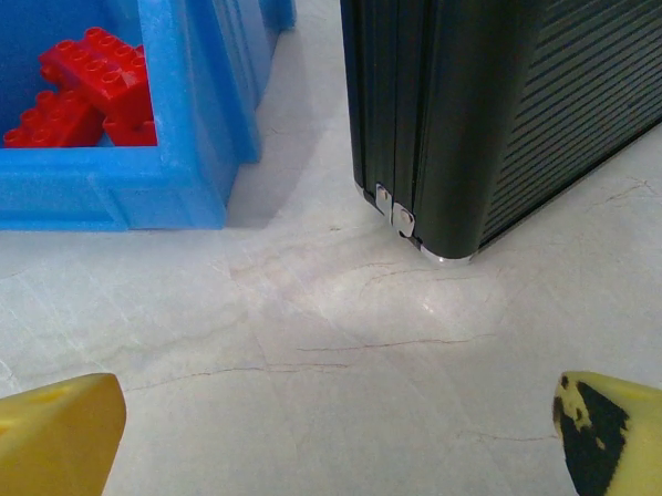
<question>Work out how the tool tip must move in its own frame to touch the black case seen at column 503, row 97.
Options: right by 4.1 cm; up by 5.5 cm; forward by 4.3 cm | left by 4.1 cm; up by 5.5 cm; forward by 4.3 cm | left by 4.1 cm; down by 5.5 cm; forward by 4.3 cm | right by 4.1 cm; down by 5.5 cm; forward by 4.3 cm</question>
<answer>right by 4.1 cm; up by 5.5 cm; forward by 4.3 cm</answer>
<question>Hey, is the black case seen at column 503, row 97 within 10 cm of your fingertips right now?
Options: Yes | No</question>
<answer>Yes</answer>
